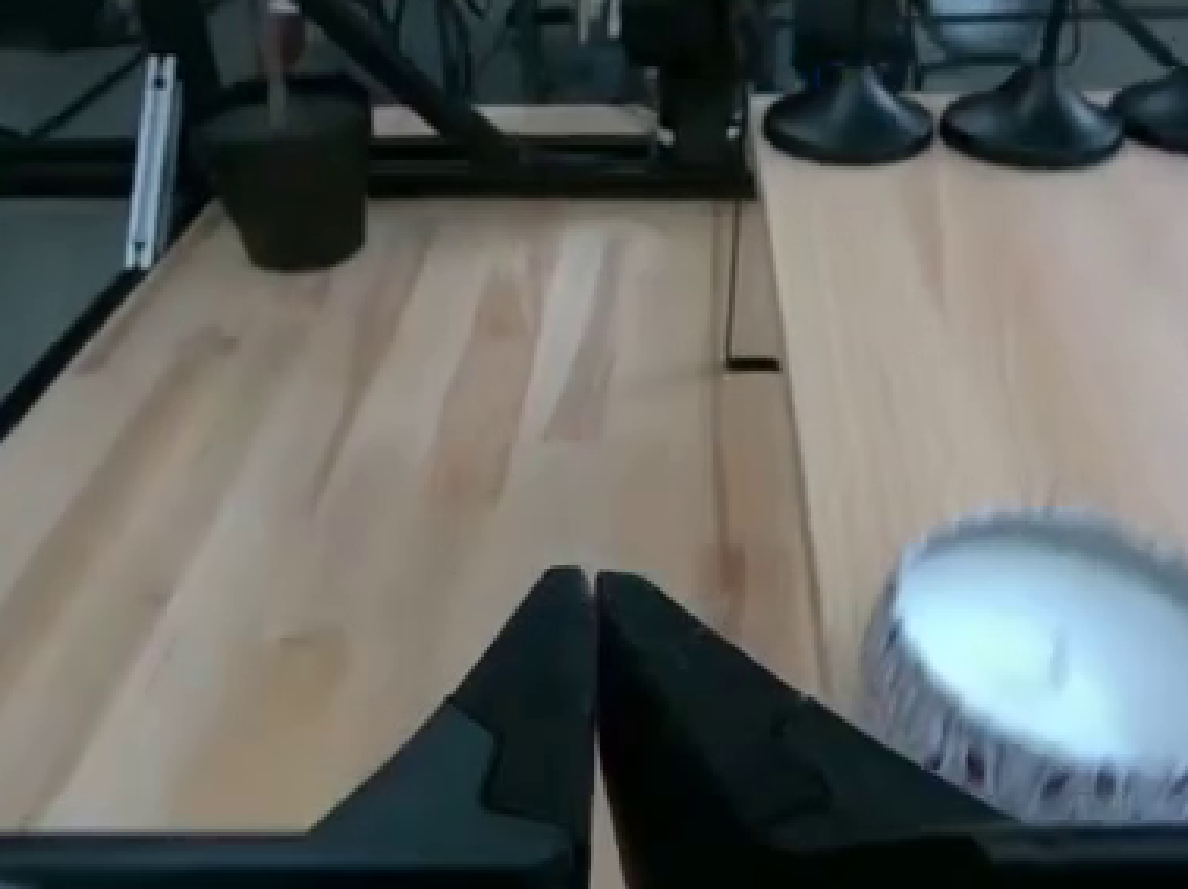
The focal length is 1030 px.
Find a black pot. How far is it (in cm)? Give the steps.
Position in the image: (284, 171)
Endpoints: (209, 172), (366, 172)
Apparent size = 366 − 209 = 157 px
Real size ≈ 9.5 cm
Depth = focal length × real size ÷ apparent size = 1030 × 9.5 ÷ 157 = 62.3 cm
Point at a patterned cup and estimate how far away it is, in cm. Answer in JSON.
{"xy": [1107, 727], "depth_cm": 15.5}
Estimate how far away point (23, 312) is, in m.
2.371
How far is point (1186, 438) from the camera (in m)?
0.261
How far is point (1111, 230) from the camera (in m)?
0.351
